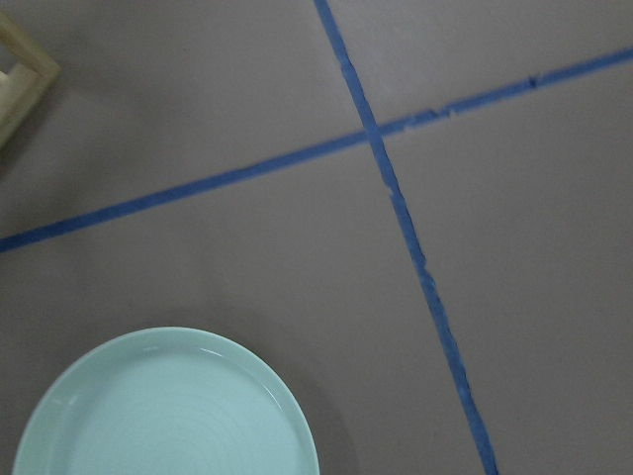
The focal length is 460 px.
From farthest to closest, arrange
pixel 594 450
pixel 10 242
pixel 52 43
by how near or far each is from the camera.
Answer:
pixel 52 43 → pixel 10 242 → pixel 594 450

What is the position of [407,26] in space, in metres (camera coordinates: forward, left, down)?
(0.364, -0.072, -0.169)

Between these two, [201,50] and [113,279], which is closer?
[113,279]

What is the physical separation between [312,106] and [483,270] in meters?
0.175

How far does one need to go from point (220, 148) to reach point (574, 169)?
0.263 metres

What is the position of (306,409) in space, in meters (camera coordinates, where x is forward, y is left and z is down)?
(0.315, 0.007, 0.117)

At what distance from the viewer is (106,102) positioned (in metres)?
0.353

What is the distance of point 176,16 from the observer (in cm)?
36.6

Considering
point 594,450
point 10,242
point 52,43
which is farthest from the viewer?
point 52,43

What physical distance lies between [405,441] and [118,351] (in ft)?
0.664

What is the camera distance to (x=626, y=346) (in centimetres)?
31.7

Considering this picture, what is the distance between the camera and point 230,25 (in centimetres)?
36.3

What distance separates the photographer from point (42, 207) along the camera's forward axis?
0.340m

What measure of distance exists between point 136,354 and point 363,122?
0.233 m

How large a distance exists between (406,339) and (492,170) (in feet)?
0.456

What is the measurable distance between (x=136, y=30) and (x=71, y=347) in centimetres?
24.8

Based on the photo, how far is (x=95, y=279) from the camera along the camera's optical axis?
0.331m

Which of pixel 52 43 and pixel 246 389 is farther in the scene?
pixel 52 43

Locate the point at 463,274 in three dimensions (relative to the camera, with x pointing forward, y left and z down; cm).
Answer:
(32.4, -10.3, 2.5)

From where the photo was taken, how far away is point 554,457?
1.000 feet

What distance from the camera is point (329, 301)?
0.326m

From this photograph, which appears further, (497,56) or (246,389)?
(497,56)

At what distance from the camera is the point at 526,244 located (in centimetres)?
32.8
